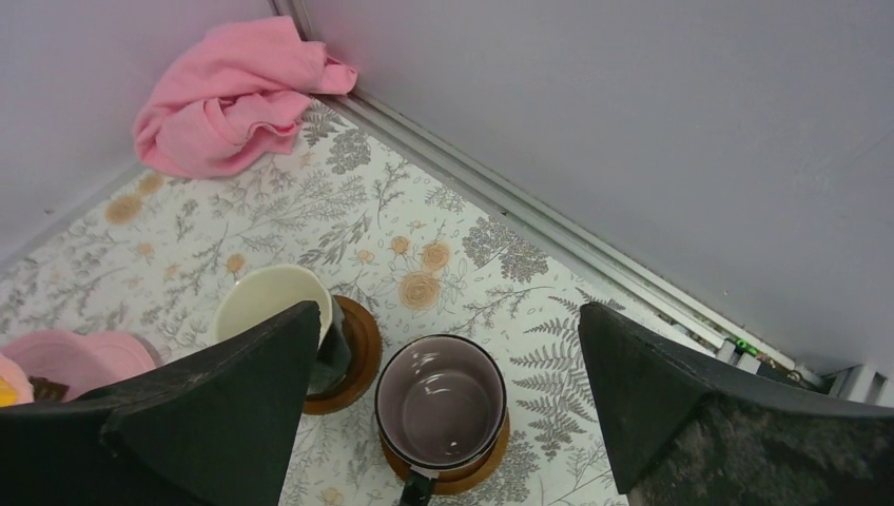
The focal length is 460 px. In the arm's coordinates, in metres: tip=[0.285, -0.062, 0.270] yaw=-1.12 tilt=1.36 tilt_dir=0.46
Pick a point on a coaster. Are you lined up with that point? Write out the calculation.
Coaster: pixel (324, 403)
Spot straight below the gripper: (467, 426)
Error right in the image ≈ -0.123 m
Error up in the image ≈ 0.021 m
Image right, in the arm's axes = (cos(yaw), sin(yaw)) = (cos(-1.12), sin(-1.12)) = (0.436, -0.900)
Image up, in the arm's axes = (-sin(yaw), cos(yaw)) = (0.900, 0.436)
Move = error right * image right + error up * image up = -0.123 * (0.436, -0.900) + 0.021 * (0.900, 0.436) = (-0.035, 0.120) m
Goal = tip + move = (0.285, -0.062) + (-0.035, 0.120) = (0.250, 0.058) m
Length of the move = sqrt((-0.035)^2 + 0.120^2) = 0.125 m
Lined up (within 0.02 m)? 0.125 >= 0.02, so no
